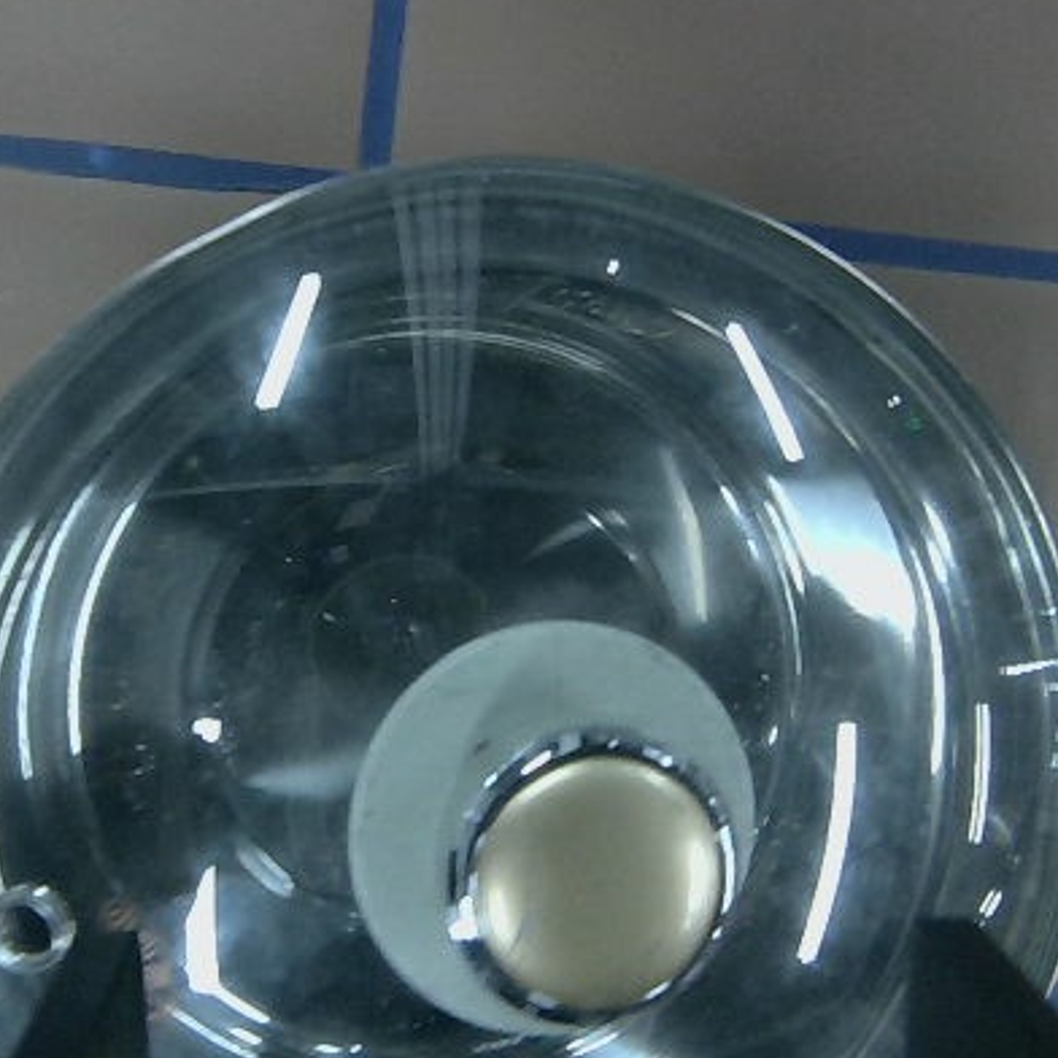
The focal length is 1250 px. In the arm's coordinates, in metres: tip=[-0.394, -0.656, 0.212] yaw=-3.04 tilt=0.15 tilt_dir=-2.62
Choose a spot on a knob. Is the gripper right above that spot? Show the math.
Knob: at (600, 867)
Where the gripper would land: (482, 889)
Offset right in the picture ~ 0.017 m
Offset up in the picture ~ 0.002 m
Picture right, in the arm's axes = (cos(yaw), sin(yaw)) = (cos(-3.04), sin(-3.04)) = (-0.995, -0.101)
Picture up, in the arm's axes = (-sin(yaw), cos(yaw)) = (0.101, -0.995)
Move = offset right * picture right + offset up * picture up = 0.017 * (-0.995, -0.101) + 0.002 * (0.101, -0.995) = (-0.017, -0.004) m
Goal = tip + move = (-0.394, -0.656) + (-0.017, -0.004) = (-0.411, -0.660) m
Length of the move = sqrt((-0.017)**2 + (-0.004)**2) = 0.017 m
Lined up (within 0.02 m)? 0.017 < 0.02, so yes
